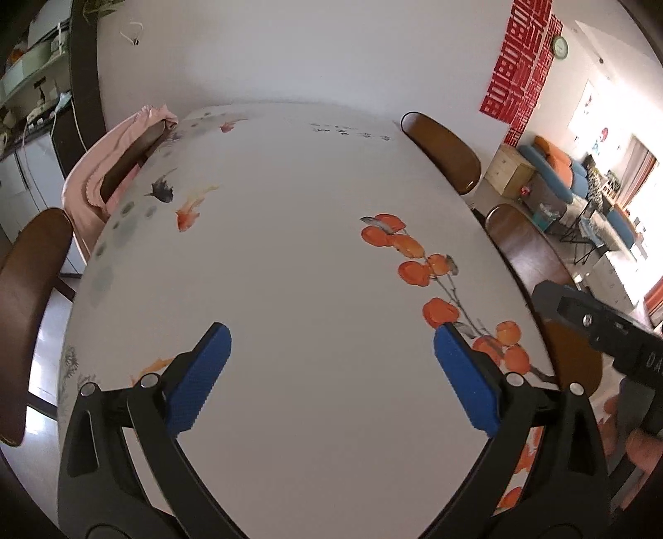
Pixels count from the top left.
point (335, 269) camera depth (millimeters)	378
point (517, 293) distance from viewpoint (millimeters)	416
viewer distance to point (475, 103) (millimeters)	849
